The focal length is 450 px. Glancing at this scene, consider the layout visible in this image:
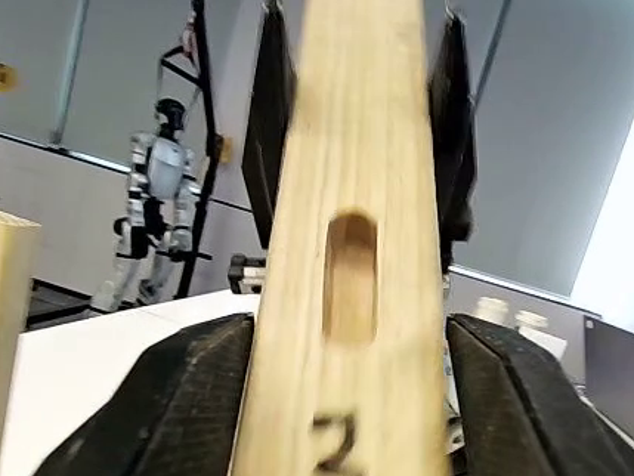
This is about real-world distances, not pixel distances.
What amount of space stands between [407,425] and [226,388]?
3.8 cm

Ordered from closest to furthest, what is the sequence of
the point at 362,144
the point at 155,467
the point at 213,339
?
1. the point at 155,467
2. the point at 213,339
3. the point at 362,144

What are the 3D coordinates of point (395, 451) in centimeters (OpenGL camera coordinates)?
(1.5, -4.2, -8.2)

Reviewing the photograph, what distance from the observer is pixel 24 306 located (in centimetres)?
16.0

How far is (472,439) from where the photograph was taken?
89 mm

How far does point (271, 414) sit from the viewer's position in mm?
89

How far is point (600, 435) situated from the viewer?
61 millimetres

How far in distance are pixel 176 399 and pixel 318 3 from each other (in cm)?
15.1

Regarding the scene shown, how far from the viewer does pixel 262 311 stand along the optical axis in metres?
0.104

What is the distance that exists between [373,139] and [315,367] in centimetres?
7.3

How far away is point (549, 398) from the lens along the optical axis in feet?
0.223

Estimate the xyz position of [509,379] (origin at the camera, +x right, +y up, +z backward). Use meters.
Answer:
(0.034, -0.025, -0.075)

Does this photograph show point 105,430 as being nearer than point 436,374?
Yes

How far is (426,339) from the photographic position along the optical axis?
9.7cm

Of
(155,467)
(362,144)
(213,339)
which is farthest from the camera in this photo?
(362,144)

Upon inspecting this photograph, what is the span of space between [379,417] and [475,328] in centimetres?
2.9

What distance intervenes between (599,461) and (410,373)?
0.040 m

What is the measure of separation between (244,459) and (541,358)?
6.0 cm

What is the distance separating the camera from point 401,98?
0.473 feet

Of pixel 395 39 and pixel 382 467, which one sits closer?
pixel 382 467

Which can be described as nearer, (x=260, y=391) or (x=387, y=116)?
(x=260, y=391)

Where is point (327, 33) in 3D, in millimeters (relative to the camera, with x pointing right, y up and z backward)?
(4, 71, -167)

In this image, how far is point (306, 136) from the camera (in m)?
0.139
